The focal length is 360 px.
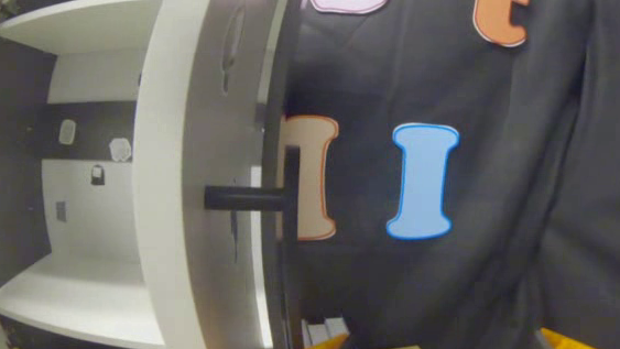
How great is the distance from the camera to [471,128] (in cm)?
81.5

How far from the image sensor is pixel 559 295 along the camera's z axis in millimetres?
751

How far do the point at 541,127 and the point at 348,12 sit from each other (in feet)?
1.99

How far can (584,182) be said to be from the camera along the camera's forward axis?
28.53 inches

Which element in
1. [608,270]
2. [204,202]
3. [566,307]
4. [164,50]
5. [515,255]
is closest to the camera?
[164,50]

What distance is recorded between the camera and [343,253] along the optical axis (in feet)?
2.73

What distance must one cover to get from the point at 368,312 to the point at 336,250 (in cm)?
23.5

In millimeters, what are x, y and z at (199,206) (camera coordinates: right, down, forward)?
(-38, 11, 116)

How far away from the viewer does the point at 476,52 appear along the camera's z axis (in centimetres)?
78.8

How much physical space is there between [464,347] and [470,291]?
25.1 centimetres

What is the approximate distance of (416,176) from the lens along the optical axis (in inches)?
32.55

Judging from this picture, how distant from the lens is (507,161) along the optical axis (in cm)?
80.6

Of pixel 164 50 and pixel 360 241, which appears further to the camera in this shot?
pixel 360 241

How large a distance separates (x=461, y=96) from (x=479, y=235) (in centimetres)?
42.4

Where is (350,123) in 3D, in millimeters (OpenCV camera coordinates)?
(89, -129, 789)

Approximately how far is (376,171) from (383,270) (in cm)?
29.8

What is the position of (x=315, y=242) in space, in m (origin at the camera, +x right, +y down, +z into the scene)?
(0.008, 0.180, 0.820)

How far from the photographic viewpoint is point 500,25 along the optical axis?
768 mm

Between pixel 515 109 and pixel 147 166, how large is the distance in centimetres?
93.3

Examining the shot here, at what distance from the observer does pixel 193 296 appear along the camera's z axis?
0.324 ft

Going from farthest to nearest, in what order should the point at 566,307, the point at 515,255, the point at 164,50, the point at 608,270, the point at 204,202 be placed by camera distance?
the point at 515,255
the point at 566,307
the point at 608,270
the point at 204,202
the point at 164,50

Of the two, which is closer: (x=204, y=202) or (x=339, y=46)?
(x=204, y=202)

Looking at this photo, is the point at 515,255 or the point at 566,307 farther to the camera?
the point at 515,255
